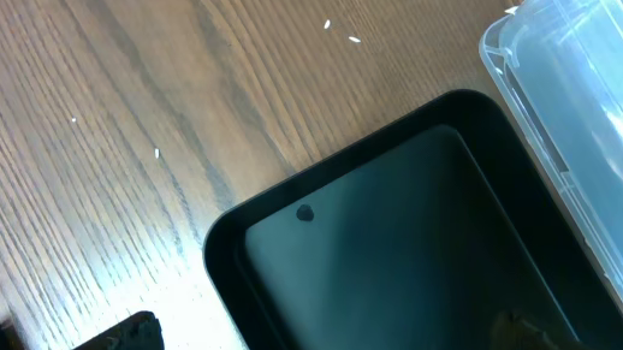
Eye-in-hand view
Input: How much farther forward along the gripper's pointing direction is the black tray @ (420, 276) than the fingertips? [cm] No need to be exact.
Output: About 13 cm.
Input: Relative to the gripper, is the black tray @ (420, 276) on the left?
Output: No.
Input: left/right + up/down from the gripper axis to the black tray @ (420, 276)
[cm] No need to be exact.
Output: Right by 6 cm, down by 9 cm.
